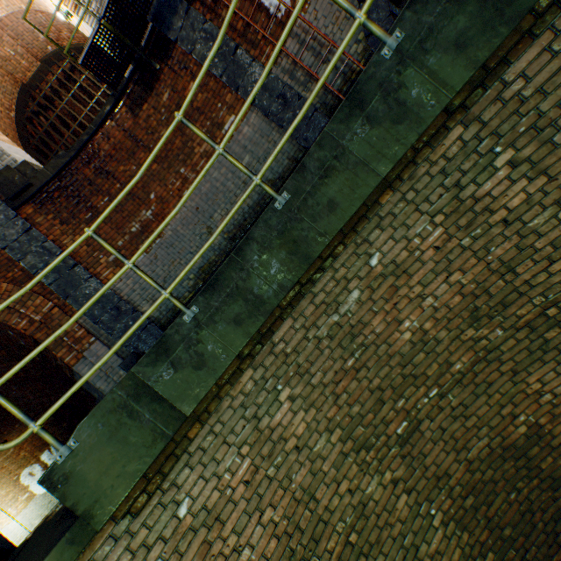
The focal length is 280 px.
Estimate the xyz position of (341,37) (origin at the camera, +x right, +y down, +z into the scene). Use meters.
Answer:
(1.07, -4.26, 4.91)

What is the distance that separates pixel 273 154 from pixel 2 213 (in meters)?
6.36

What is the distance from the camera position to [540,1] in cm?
195

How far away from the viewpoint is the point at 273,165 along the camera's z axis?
598 centimetres

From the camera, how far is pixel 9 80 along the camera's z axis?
8.48 metres

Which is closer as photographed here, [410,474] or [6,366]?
[410,474]

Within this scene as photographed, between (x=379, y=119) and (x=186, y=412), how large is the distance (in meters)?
3.10

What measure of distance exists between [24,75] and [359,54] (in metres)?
10.3

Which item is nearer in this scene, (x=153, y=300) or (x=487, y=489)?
(x=487, y=489)

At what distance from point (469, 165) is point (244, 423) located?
3343 millimetres

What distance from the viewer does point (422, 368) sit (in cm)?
313

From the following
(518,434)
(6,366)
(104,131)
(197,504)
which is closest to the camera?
(197,504)

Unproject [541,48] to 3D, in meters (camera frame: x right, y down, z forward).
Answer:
(1.91, -1.70, 2.06)

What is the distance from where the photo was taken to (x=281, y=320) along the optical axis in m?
3.16

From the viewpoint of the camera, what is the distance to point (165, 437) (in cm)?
250

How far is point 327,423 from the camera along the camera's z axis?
10.2 feet

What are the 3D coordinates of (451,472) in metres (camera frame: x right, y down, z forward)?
(1.93, 2.16, 3.16)

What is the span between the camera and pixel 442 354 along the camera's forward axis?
10.2 feet

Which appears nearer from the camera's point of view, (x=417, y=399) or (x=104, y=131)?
(x=417, y=399)

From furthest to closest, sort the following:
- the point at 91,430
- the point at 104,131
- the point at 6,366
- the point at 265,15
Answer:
the point at 6,366, the point at 104,131, the point at 265,15, the point at 91,430

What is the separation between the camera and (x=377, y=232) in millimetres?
2949

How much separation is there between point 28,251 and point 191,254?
10.2ft

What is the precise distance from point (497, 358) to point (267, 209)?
292 centimetres
